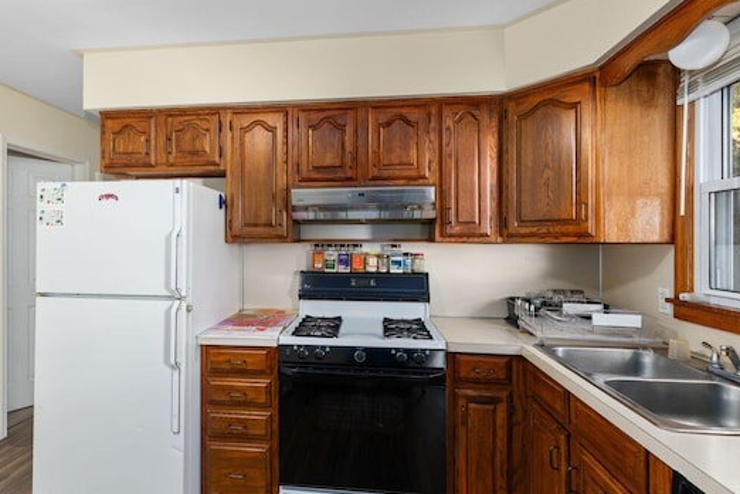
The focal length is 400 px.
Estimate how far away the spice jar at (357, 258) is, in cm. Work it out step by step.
Opposite edges: (358, 243), (357, 272)
True span: about 18.1 cm
Apparent span = sqrt((358 - 357)^2 + (272 - 243)^2) = 29 px
Distance = focal length * true span / apparent span = 400 * 18.1 / 29 = 249.7 cm
